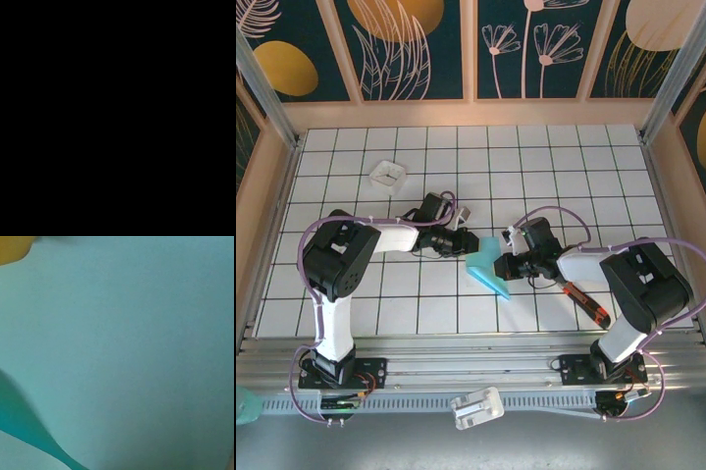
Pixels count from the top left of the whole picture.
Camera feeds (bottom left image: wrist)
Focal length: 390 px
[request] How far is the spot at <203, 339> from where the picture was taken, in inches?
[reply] Maybe 3.4 inches.
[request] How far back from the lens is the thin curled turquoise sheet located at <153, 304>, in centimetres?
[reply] 9.3 centimetres from the camera.
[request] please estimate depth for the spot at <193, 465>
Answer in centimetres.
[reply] It's 8.6 centimetres away.
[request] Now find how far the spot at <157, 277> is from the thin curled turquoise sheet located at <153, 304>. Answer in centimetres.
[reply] The distance is about 0.6 centimetres.
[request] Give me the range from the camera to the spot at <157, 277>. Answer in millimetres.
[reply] Somewhere near 92 millimetres.
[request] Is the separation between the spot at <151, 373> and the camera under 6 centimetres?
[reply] No
